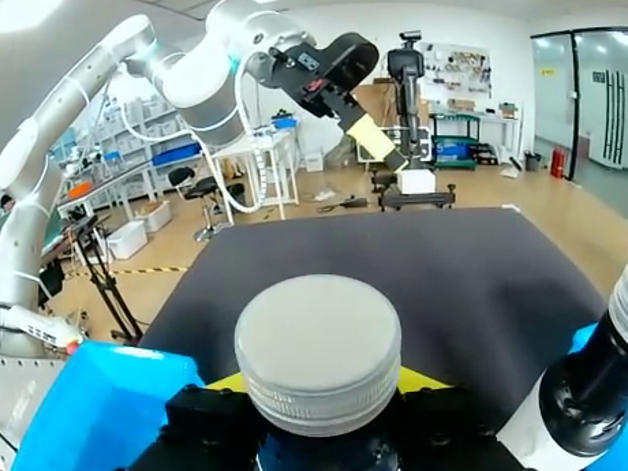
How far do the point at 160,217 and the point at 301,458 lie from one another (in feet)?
10.81

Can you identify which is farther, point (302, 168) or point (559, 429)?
point (302, 168)

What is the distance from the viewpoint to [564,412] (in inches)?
2.73

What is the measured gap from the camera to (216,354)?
30.3 cm

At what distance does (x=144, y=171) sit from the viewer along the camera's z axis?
9.880 feet

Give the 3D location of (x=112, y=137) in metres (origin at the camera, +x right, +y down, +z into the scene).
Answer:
(-3.461, -1.760, 3.859)

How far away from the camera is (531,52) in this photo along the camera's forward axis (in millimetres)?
2954

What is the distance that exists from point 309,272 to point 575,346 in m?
0.36

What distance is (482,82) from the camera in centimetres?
339.6

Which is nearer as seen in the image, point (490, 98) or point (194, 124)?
point (194, 124)

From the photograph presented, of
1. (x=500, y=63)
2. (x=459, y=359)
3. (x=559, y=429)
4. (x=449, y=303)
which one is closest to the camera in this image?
(x=559, y=429)

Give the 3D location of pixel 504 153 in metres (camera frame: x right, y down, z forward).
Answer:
(2.858, -1.341, 3.604)

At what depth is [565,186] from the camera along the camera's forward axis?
8.694ft

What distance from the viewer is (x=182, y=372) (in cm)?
20.4

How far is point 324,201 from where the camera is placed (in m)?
2.88

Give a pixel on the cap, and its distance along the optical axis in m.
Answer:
(317, 351), 0.070 m

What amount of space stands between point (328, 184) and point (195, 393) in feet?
10.82

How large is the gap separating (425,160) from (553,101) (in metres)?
2.54
